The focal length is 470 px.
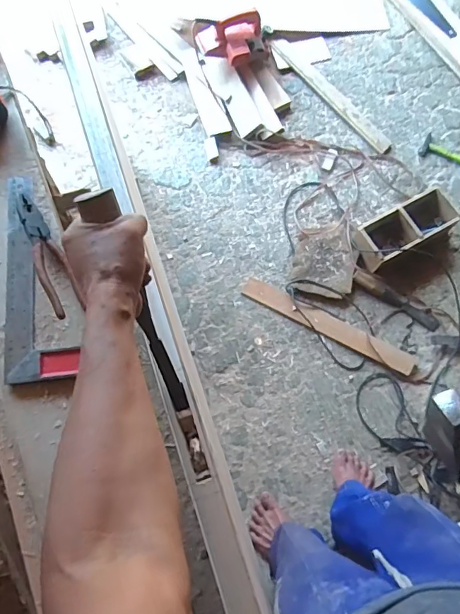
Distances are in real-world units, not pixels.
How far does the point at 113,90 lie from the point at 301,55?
652mm

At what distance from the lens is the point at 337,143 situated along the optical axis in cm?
152.5

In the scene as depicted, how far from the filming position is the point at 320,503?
1207 millimetres

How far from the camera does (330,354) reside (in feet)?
4.368

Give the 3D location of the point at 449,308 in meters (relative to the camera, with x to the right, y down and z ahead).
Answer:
(0.643, 0.005, 1.362)

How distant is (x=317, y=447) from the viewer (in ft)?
4.116

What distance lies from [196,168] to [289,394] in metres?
0.767

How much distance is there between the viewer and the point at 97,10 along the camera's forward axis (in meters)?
1.630

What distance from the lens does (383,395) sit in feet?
4.248

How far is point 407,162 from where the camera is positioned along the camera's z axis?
1497 millimetres

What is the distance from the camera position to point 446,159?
4.917ft

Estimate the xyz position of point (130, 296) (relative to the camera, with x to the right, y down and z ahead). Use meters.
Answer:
(-0.091, -0.009, 0.430)

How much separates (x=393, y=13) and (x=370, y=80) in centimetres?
29.6

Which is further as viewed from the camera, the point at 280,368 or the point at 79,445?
the point at 280,368

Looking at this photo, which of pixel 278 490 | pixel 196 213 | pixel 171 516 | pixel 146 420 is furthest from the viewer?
pixel 196 213

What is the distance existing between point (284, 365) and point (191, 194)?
608mm

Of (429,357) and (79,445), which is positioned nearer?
(79,445)

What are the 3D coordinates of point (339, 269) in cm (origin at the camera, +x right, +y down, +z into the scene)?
(32.2, -10.9, 136.8)

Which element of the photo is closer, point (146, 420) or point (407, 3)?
point (146, 420)

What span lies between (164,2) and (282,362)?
134.0 centimetres

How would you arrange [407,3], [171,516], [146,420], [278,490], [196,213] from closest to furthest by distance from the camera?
[171,516] → [146,420] → [278,490] → [196,213] → [407,3]

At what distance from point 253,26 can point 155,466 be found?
1515 mm

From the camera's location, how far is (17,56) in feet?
5.175
